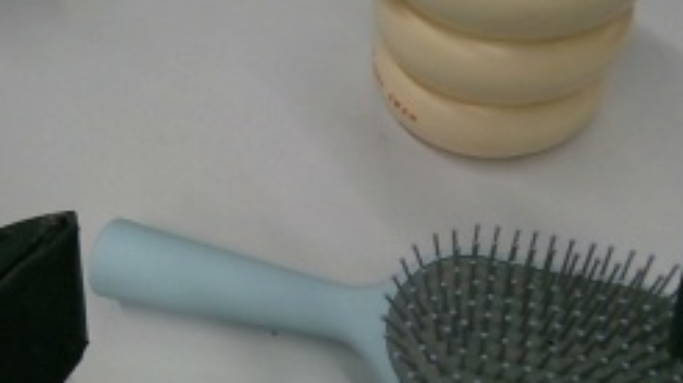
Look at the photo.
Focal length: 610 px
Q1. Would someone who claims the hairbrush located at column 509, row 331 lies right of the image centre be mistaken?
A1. No

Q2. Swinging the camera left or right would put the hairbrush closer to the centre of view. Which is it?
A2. Right

